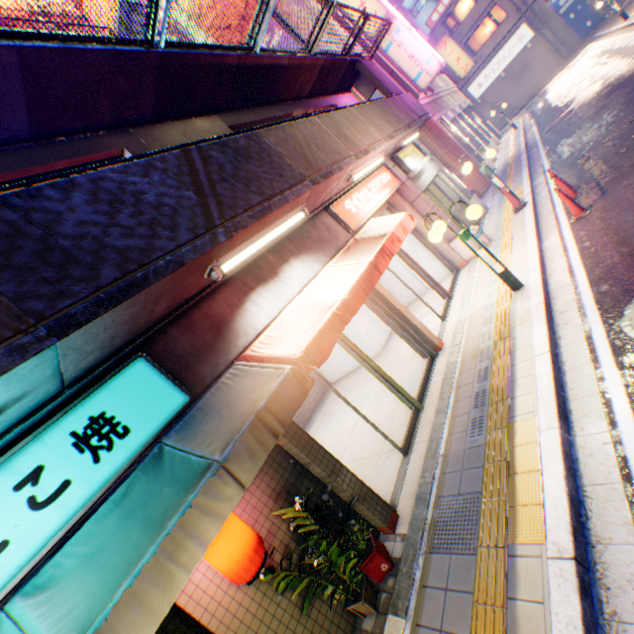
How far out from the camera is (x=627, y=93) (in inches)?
412

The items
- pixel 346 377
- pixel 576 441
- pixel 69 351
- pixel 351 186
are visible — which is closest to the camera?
pixel 69 351

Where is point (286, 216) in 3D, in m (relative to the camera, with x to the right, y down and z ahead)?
(-0.47, -1.55, 4.90)

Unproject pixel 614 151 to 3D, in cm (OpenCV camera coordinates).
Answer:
(764, -426, 813)

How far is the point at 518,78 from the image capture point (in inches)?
1224

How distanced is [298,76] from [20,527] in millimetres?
10403

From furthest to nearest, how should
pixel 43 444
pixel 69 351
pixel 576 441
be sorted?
pixel 576 441 > pixel 43 444 > pixel 69 351

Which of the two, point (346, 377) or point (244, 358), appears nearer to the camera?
point (244, 358)

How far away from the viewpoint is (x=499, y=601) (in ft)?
9.30

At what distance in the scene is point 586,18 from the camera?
28219 mm

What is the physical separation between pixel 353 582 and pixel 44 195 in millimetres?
5192

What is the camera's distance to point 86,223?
2.73 m

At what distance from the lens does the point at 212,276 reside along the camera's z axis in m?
3.84

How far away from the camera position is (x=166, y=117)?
19.5 feet

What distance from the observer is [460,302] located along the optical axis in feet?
27.1

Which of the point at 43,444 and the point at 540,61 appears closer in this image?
the point at 43,444

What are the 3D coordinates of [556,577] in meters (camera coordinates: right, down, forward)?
(2.00, 2.18, 2.65)

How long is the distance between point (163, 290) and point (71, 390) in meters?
1.23

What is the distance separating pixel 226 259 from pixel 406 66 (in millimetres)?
17607

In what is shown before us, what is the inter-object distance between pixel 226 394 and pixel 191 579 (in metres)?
1.90

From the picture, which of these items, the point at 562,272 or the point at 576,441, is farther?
the point at 562,272

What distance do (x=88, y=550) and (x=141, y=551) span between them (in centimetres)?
49

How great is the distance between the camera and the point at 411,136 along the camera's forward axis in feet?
36.7
